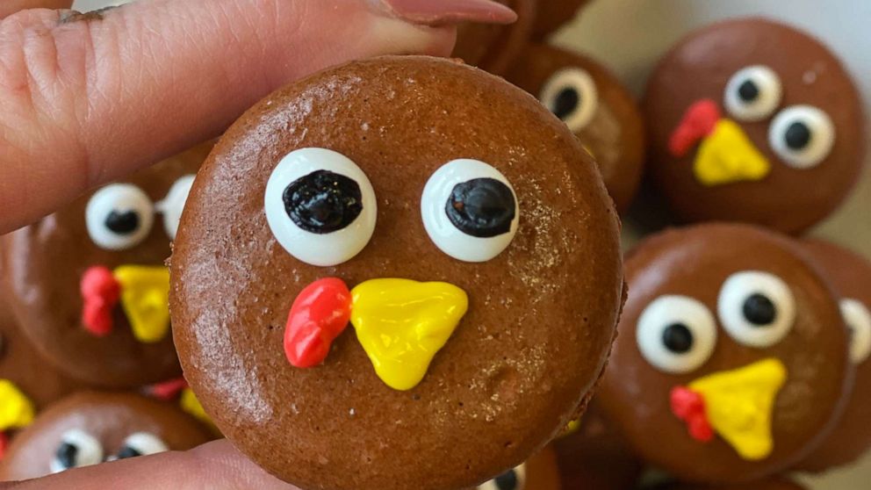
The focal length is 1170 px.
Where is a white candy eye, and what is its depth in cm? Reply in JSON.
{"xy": [320, 206], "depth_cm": 11.3}
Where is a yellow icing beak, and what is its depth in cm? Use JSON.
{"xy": [405, 325], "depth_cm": 11.6}
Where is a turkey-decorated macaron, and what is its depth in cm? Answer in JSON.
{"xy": [726, 354], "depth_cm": 18.5}
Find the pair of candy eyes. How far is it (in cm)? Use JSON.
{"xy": [348, 207], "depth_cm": 11.5}
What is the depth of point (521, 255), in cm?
12.1
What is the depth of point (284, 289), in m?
0.120
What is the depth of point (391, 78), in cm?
12.6
